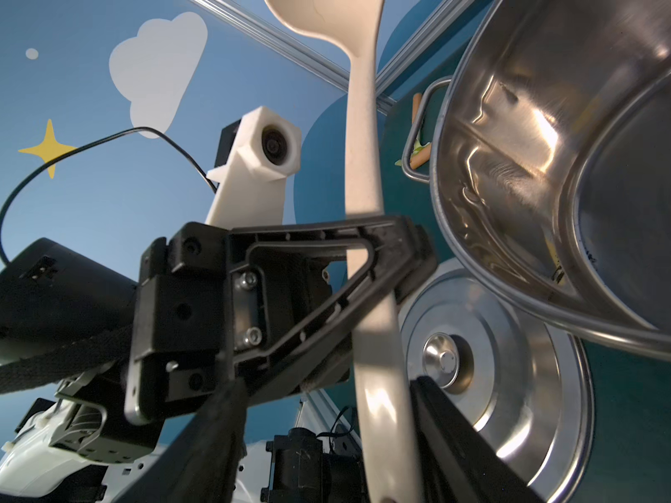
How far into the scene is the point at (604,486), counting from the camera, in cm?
Maybe 22.2 centimetres.
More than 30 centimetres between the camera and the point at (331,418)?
Yes.
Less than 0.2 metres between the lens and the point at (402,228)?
Yes.
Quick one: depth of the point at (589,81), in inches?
Maybe 9.9 inches.
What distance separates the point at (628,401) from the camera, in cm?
22.4 centimetres or so.
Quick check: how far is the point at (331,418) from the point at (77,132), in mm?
That's roughly 734 millimetres.
